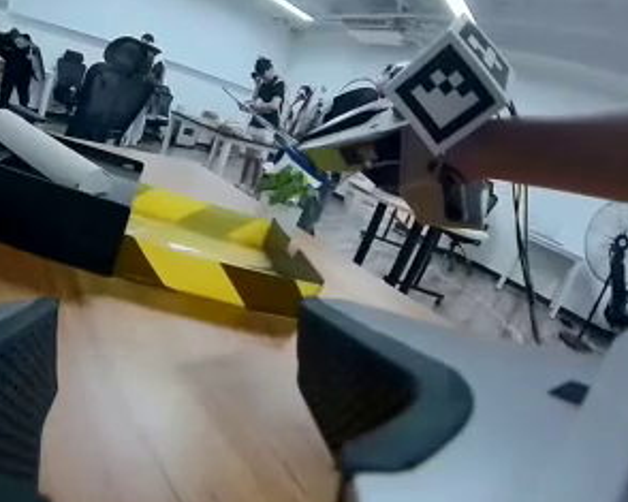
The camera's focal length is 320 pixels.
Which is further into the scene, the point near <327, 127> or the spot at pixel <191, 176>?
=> spot at pixel <191, 176>
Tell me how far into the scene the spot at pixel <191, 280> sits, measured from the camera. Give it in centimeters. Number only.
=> 32.0
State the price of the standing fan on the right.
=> The photo doesn't show what the fan cost, so I can't tell.
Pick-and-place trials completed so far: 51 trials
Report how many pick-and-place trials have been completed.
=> 51 trials
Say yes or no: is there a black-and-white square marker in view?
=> Yes, there is
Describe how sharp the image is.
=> Somewhat blurry
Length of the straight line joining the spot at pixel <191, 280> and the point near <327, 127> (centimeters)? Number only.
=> 21.0
